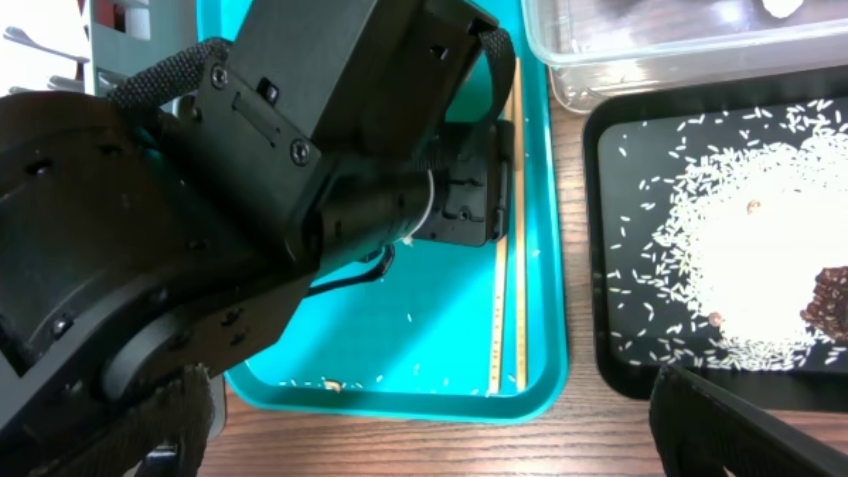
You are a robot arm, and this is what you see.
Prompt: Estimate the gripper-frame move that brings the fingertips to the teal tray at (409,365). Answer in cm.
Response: In the end effector's own frame, reaching the teal tray at (409,365) takes a move of 1.7 cm to the left, 18.5 cm down and 21.1 cm forward.

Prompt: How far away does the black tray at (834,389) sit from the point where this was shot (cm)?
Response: The camera is 26.9 cm from the black tray at (834,389).

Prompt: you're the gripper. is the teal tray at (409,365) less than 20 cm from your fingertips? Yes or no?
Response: no

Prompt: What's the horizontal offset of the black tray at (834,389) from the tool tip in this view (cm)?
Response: Should be 23.9 cm to the right.

